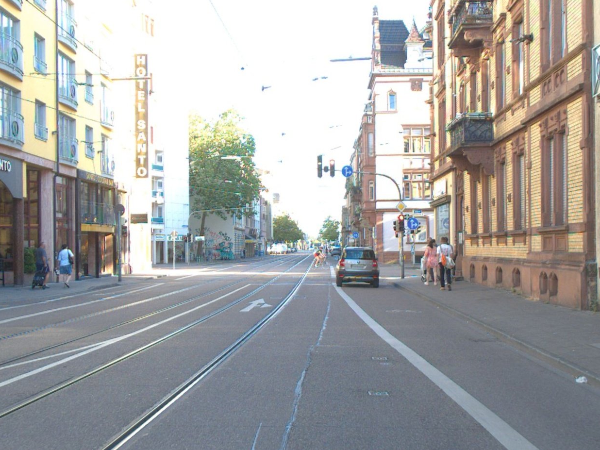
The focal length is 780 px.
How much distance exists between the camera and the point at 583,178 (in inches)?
673

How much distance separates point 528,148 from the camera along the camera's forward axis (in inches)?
867

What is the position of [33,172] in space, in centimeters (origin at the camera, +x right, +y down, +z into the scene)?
(-1190, -225, 3520)

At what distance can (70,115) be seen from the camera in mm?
38380

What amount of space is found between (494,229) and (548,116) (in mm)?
7471

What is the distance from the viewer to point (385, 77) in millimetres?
73353

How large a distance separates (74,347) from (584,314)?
9.75 meters

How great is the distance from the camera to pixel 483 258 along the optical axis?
2789cm

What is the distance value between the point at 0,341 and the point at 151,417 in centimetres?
870

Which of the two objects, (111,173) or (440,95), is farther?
(111,173)

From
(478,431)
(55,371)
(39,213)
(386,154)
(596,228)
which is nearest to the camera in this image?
(478,431)

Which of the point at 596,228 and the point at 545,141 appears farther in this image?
the point at 545,141

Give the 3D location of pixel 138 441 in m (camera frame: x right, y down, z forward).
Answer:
(-1.45, 1.85, 6.99)

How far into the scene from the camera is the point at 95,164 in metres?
42.4

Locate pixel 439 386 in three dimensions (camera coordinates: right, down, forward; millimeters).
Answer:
(1650, 1824, 9225)

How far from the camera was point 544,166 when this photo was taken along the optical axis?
20.0m

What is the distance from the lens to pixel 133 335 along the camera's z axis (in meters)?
15.7

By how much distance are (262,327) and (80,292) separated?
1744 centimetres

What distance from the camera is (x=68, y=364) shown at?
12.0 metres

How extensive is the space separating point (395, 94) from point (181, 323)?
58474 millimetres

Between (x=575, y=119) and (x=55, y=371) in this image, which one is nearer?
(x=55, y=371)

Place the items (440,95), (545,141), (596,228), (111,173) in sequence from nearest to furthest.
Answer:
(596,228) → (545,141) → (440,95) → (111,173)

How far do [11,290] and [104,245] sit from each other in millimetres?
12846
